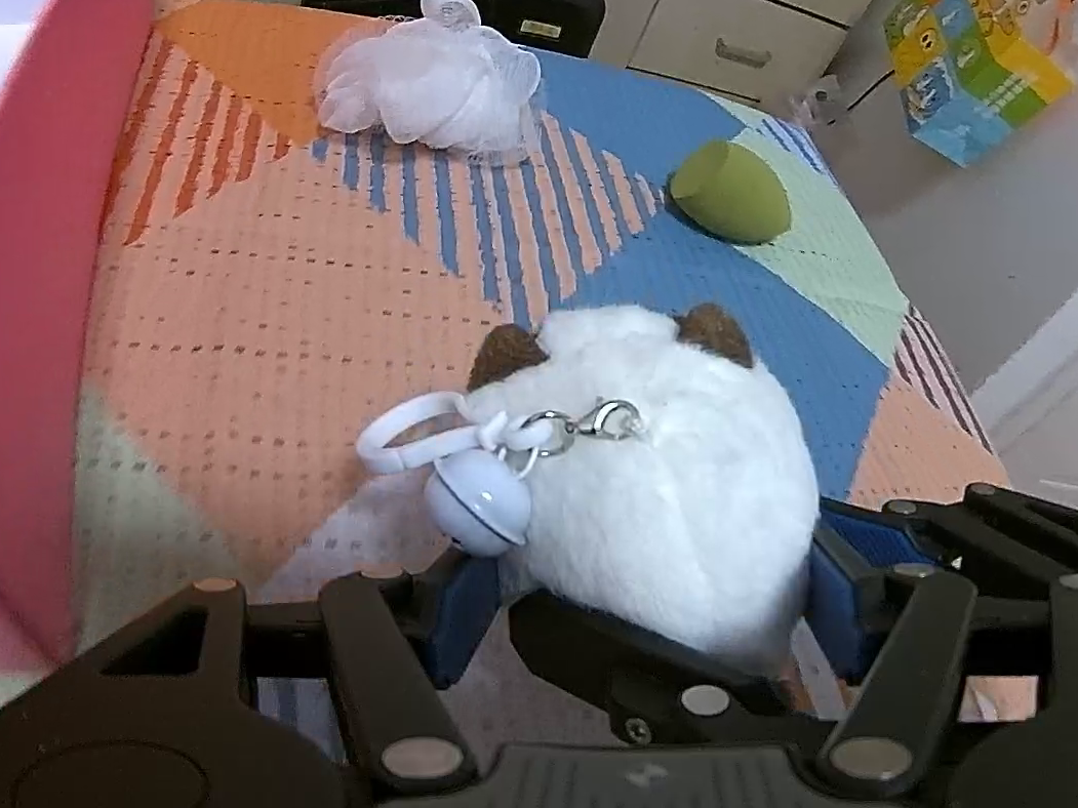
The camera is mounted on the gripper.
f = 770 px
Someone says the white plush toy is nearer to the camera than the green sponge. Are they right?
Yes.

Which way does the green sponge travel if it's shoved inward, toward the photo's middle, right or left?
Left.

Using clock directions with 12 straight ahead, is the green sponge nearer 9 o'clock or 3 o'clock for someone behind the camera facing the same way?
3 o'clock.

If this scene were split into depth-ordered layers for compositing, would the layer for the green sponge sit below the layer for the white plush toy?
Yes.

